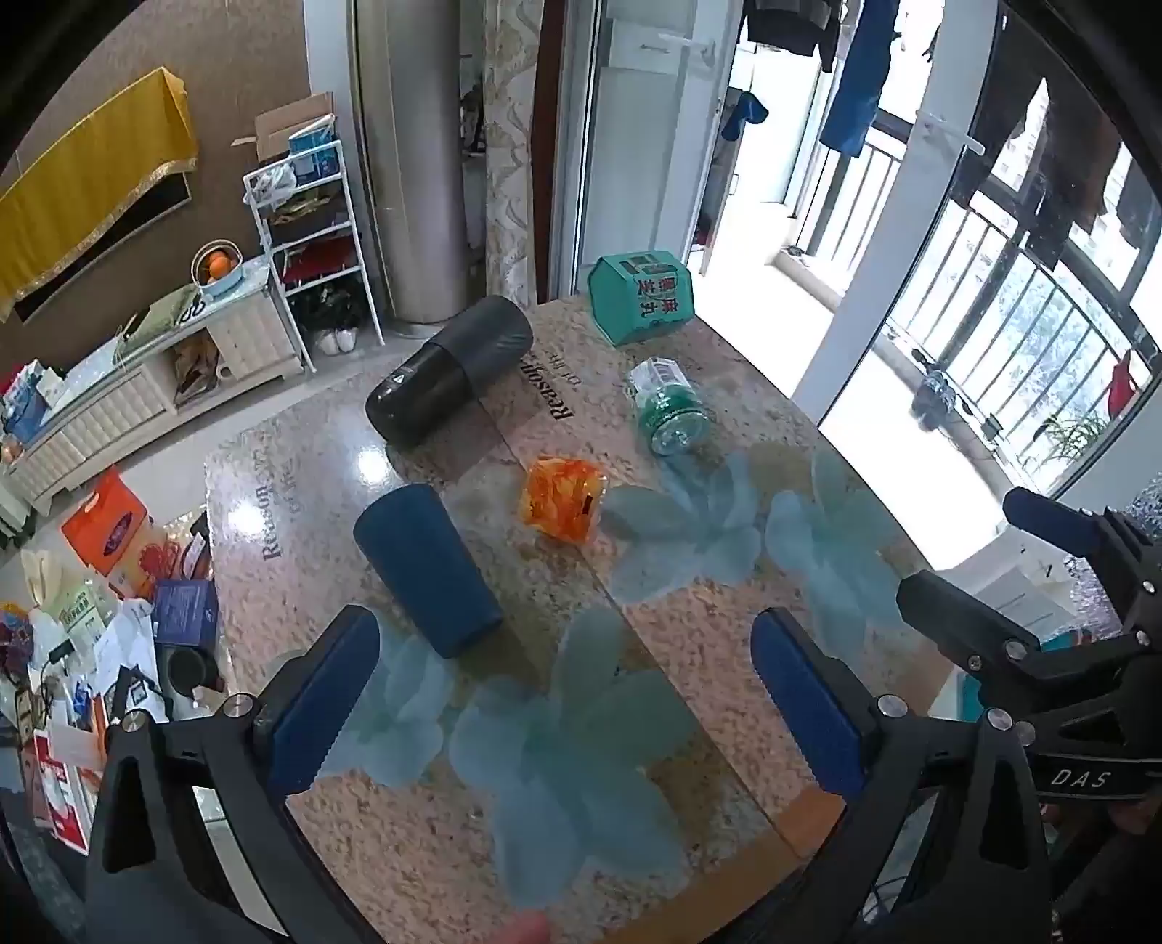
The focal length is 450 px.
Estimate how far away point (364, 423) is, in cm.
42.2
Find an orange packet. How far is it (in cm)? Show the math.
Position in the image: (563, 498)
Edge pixels: (552, 538), (571, 458)
Apparent size = sqrt((571 - 552)^2 + (538 - 458)^2) = 82 px
True size: about 6.2 cm
Depth = focal length * true size / apparent size = 450 * 6.2 / 82 = 34.0 cm
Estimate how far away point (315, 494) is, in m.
0.373
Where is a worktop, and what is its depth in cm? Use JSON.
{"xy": [712, 653], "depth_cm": 32.1}
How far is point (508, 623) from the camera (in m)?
0.327
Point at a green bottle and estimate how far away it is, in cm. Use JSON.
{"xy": [665, 406], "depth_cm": 38.0}
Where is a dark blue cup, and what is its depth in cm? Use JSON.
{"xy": [427, 571], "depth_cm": 28.2}
